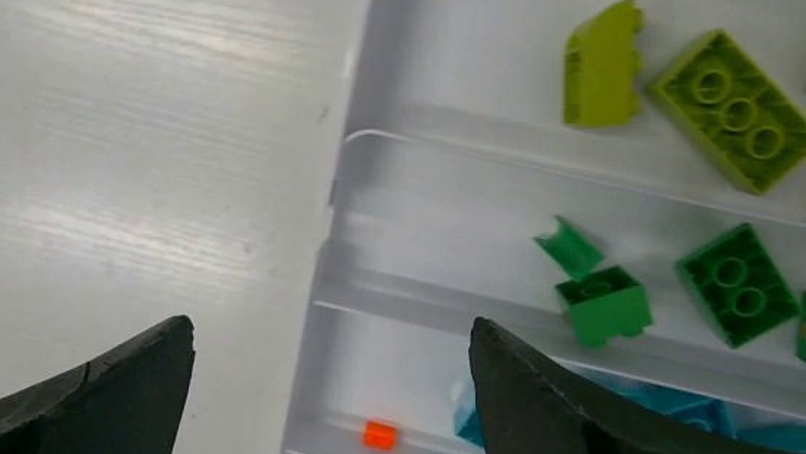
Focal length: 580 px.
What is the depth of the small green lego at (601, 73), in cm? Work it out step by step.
Actual size ≈ 4.4 cm
Edges: (599, 126), (605, 9)
Apparent size = √((605 − 599)² + (126 − 9)²) = 117 px
Distance = focal length × actual size / apparent size = 580 × 4.4 / 117 = 21.8 cm
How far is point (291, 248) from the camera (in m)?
0.293
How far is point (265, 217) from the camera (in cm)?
29.1
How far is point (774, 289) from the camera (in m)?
0.244
